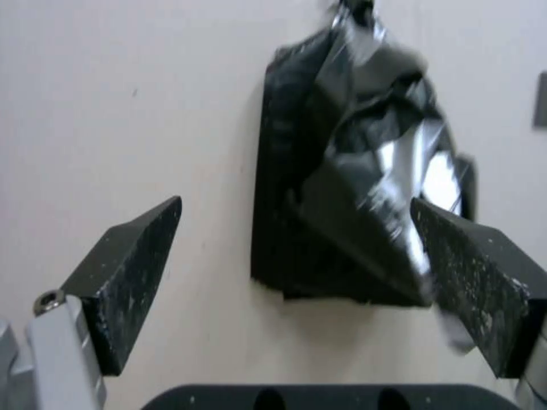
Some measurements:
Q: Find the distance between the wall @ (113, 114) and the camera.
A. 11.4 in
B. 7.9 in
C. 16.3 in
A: C. 16.3 in
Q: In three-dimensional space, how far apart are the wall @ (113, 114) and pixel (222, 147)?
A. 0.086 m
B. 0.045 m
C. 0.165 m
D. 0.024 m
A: C. 0.165 m
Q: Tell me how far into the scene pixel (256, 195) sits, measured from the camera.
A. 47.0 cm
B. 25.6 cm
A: A. 47.0 cm
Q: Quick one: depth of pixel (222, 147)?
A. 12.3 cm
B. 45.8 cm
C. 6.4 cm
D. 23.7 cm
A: B. 45.8 cm
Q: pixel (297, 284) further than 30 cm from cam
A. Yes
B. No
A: A. Yes
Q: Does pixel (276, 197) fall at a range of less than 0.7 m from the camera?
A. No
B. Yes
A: B. Yes
